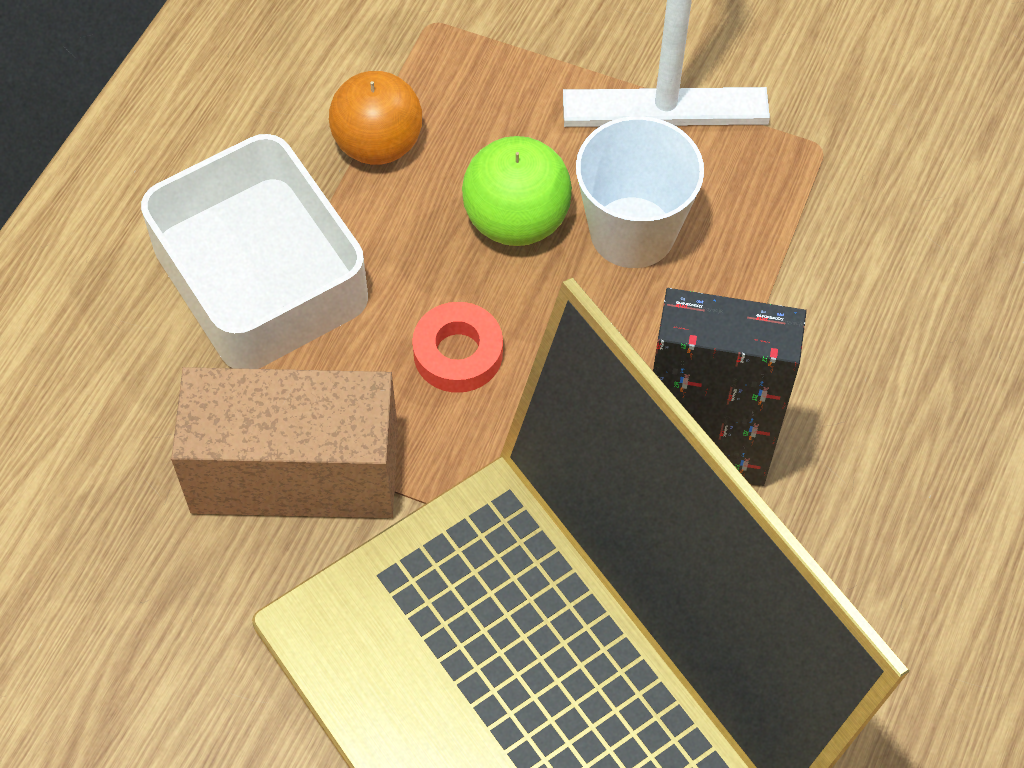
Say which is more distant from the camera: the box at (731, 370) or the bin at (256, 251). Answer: The farther one is the bin.
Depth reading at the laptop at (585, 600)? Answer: Roughly 1.23 m.
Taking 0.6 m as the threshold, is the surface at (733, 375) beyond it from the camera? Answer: Yes
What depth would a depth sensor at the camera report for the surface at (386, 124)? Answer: It's about 1.36 m away.
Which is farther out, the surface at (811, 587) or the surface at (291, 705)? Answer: The surface at (291, 705) sits farther back.
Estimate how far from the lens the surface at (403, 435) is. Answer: 1.30 m.
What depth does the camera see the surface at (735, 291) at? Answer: Looks like 1.36 m.
